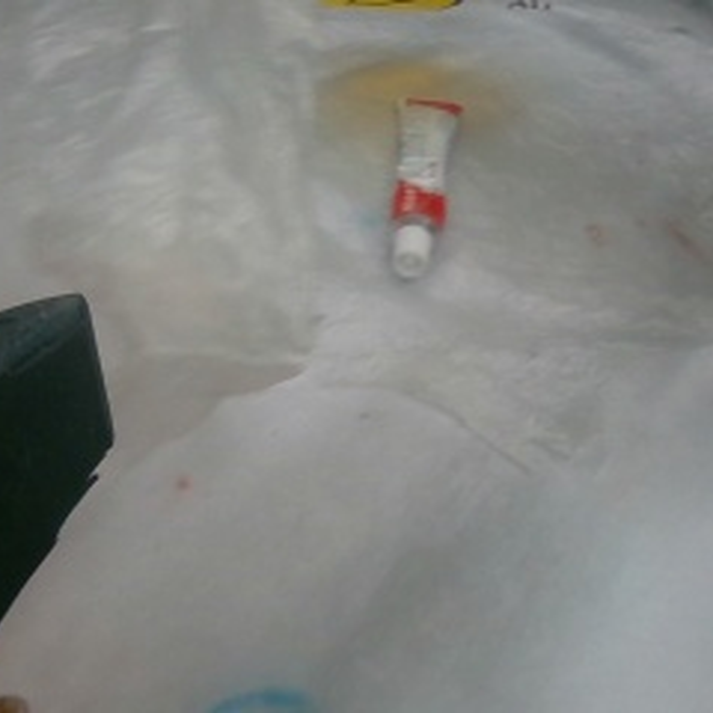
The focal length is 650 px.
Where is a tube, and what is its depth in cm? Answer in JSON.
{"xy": [429, 114], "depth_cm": 31.6}
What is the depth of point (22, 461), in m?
0.066
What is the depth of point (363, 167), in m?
0.298
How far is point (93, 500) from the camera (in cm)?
18.6
